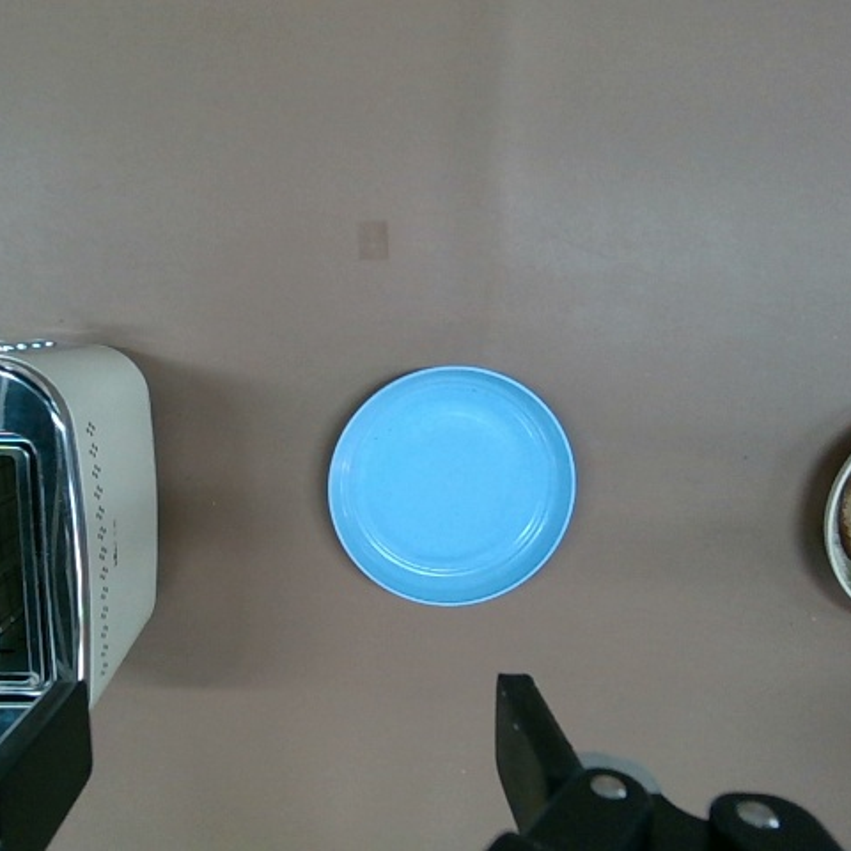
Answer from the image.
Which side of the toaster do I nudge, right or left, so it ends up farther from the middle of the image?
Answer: Right.
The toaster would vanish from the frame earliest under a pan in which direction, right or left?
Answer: Right.
